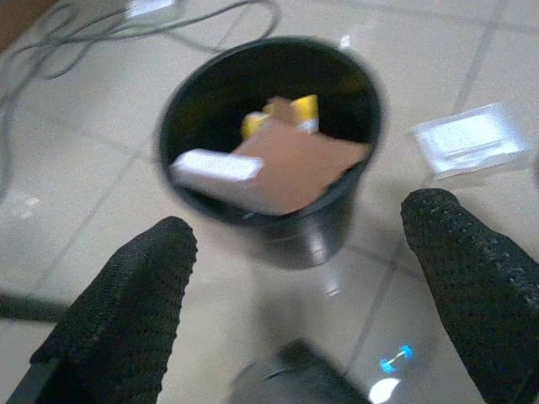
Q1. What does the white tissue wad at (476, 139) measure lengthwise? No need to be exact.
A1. I'd say 17 cm.

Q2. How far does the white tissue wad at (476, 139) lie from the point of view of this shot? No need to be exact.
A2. Close to 59 cm.

